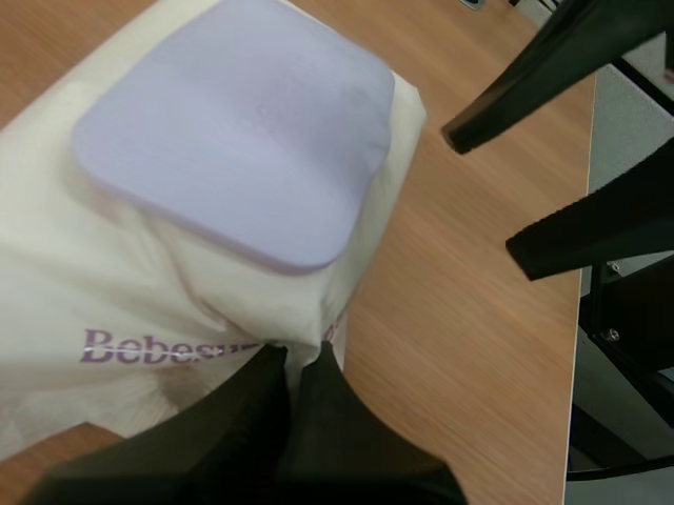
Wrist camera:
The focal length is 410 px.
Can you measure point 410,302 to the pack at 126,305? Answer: Approximately 0.150 m
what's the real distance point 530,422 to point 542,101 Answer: Approximately 0.178 m
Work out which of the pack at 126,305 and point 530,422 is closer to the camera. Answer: The pack at 126,305
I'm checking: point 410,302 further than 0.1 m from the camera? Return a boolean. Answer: True
